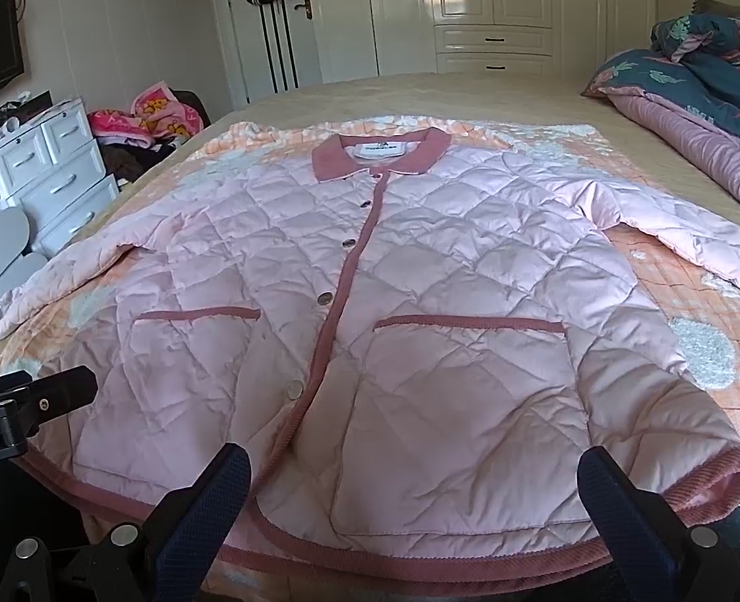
Operator: Tell me the distance from the viewpoint to the button placket near column 345, row 280. Measure in meters. Round it. Just the number.
Robot: 0.36
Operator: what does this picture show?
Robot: a pale pink quilted jacket with darker pink trim is laid out flat on a bed, with black gripper fingers in the foreground.
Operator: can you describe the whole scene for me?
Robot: a light pink quilted jacket is spread out on a bed in a bedroom, with its collar pointing away from the camera and two big pockets at the front. folded bedding in dark teal and pink sits on the right, and a white chest of drawers and a pile of clothes or fabric are on the left. there are white cabinets along the back, and black gripper parts poke in at the bottom and left edges.
Operator: Depth to the surface at column 706, row 291, please. Measure in meters. Round it. Just the number.
Robot: 0.31
Operator: Depth estimate for the surface at column 351, row 331, please. Measure in meters. Round it. Just the number.
Robot: 0.31
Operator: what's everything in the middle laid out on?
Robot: a bed with an orange and white patterned cover
Operator: Judging by depth only, is the surface at column 430, row 239 nearer to the viewer than the surface at column 151, row 463? Return a boolean.
Robot: False
